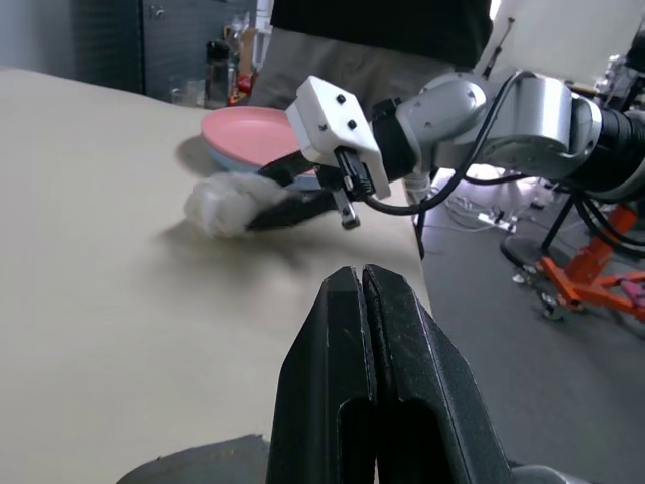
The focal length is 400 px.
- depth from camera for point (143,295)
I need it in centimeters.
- 24.5 cm.
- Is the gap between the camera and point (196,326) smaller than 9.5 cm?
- No.
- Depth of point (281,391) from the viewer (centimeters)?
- 6.3 cm.
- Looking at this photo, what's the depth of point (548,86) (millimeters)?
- 273 mm.
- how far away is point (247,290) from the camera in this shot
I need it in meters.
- 0.269 m.
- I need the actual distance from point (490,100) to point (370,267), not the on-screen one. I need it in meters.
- 0.245 m.
